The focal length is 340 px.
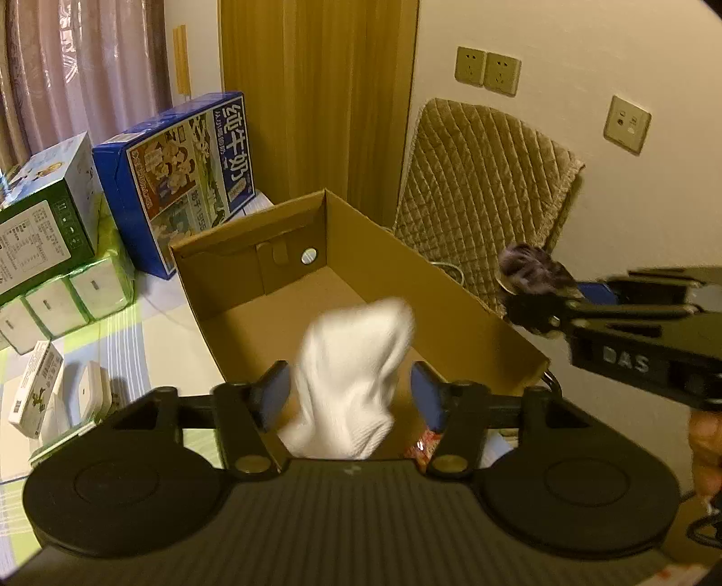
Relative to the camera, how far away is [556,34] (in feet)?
1.391

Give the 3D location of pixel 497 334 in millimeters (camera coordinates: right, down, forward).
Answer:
(129, 43, 279)

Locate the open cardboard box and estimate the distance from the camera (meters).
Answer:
(451, 288), 0.308 meters

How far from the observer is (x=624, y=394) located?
583 millimetres

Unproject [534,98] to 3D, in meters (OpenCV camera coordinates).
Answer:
(0.376, -0.388, 0.545)

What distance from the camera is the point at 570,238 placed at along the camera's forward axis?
0.618 meters

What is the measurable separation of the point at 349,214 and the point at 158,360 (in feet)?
1.005

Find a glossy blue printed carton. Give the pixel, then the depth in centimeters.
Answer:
[180,180], 44.5 centimeters

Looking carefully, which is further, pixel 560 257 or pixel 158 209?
pixel 560 257

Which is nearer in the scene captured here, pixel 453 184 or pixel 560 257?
pixel 560 257

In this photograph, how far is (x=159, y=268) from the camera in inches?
18.24

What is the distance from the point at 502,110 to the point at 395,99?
0.296 metres

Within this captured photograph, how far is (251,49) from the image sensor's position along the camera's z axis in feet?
1.664

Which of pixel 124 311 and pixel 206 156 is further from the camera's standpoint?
pixel 206 156

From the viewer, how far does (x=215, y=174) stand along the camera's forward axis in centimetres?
52.2

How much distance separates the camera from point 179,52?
0.685 m

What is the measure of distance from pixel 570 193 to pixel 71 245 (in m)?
0.873

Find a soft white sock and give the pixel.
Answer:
(356,369)

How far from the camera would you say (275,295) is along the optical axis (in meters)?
0.463

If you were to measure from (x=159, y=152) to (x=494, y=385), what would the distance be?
0.506 metres
